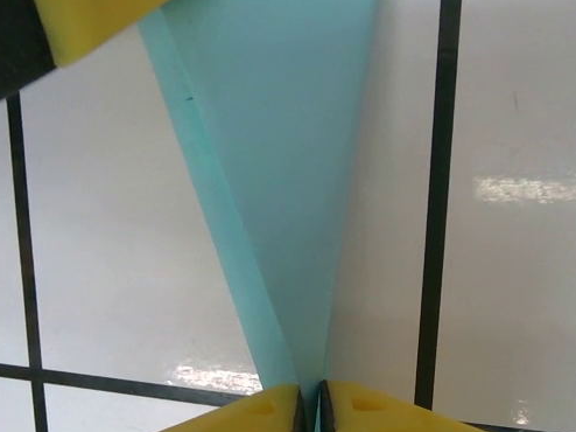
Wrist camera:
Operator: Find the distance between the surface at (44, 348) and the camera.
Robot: 12.1 centimeters
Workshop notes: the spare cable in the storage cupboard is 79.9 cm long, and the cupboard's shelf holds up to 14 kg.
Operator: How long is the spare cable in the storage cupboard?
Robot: 79.9 cm
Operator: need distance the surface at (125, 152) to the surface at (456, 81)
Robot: 7.4 centimeters
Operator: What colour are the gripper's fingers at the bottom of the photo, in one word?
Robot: Yellow
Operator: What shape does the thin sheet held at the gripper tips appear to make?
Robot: It looks like a long, narrow triangle that tapers to a point at the gripper tips.
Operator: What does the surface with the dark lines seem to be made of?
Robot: It seems to be made of glossy tiles.
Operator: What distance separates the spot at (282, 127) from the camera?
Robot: 9.4 centimeters
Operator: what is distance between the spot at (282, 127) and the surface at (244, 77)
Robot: 1.2 centimeters
